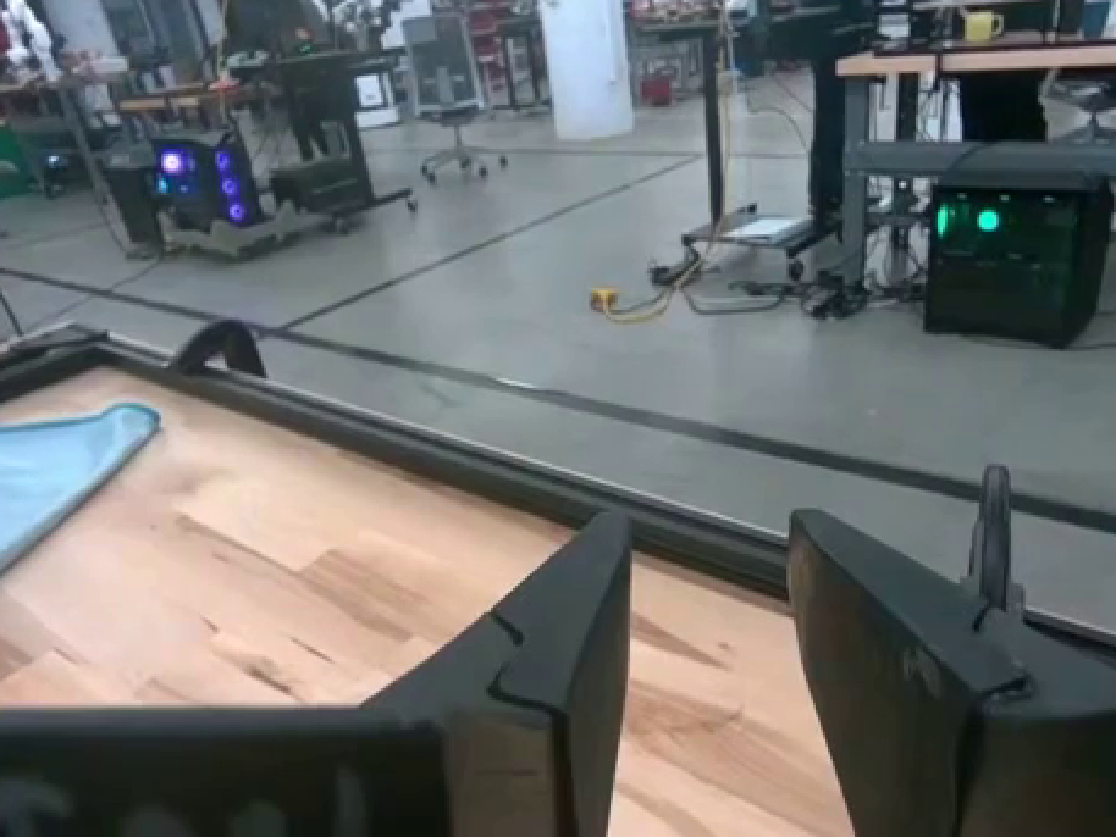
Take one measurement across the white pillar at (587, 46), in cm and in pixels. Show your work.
Real size ≈ 54.1 cm
Opposite edges: (546, 51), (623, 43)
Size in the image = √((623 - 546)² + (51 - 43)²) = 77 px
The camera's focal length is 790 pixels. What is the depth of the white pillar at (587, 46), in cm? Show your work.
Distance = focal length × real size / size in the image = 790 × 54.1 / 77 = 555.1 cm
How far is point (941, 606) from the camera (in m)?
0.07
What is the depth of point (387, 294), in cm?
345.7
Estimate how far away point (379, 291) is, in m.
3.49
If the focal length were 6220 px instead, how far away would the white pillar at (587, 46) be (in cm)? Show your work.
Distance = focal length × real size / size in the image = 6220 × 54.1 / 77 = 4370.2 cm
